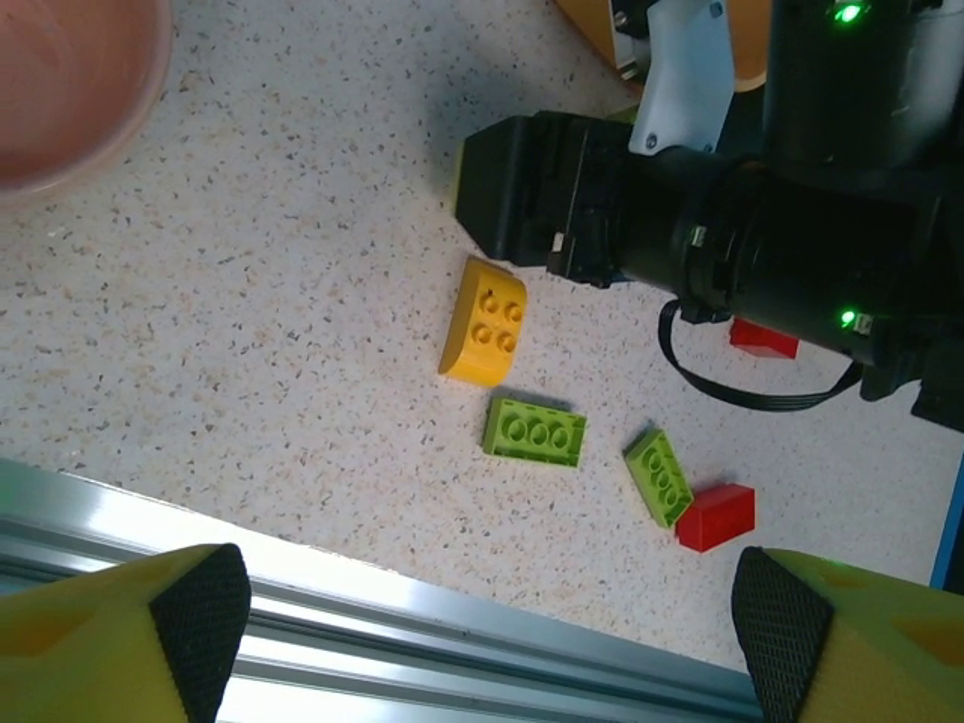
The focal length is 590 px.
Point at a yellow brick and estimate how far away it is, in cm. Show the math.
Position in the image: (490, 308)
Endpoints: (454, 315), (518, 332)
Span in pixels = √((518 - 454)² + (332 - 315)²) = 66 px
Real span ≈ 3.5 cm
Distance from the camera = focal length · real span / span in pixels = 590 · 3.5 / 66 = 31.3 cm
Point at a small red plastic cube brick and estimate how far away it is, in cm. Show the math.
Position in the image: (720, 512)
Endpoints: (705, 490), (727, 540)
Span in pixels = √((727 - 705)² + (540 - 490)²) = 55 px
Real span ≈ 3.7 cm
Distance from the camera = focal length · real span / span in pixels = 590 · 3.7 / 55 = 39.7 cm
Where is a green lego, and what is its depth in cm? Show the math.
Position in the image: (523, 430)
Endpoints: (529, 460), (539, 407)
Span in pixels = √((539 - 529)² + (460 - 407)²) = 54 px
Real span ≈ 3.0 cm
Distance from the camera = focal length · real span / span in pixels = 590 · 3.0 / 54 = 32.8 cm
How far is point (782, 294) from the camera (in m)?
0.189
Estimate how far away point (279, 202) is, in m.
0.260
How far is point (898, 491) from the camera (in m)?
0.620
